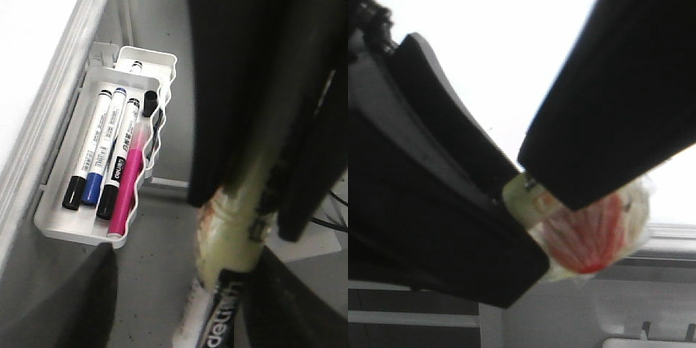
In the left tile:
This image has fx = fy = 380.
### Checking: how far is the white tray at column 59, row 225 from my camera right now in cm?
approx. 37.5 cm

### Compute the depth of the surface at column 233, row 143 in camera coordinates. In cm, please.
approx. 8.6 cm

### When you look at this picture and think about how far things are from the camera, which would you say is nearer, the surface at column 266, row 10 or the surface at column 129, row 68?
the surface at column 266, row 10

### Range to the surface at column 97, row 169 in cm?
approx. 39.8 cm

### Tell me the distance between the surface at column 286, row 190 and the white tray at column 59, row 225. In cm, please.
approx. 32.2 cm

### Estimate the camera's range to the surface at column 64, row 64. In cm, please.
approx. 23.9 cm

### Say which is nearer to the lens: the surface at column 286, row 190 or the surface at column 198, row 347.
the surface at column 286, row 190

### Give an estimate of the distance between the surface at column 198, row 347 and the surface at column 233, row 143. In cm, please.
approx. 6.2 cm

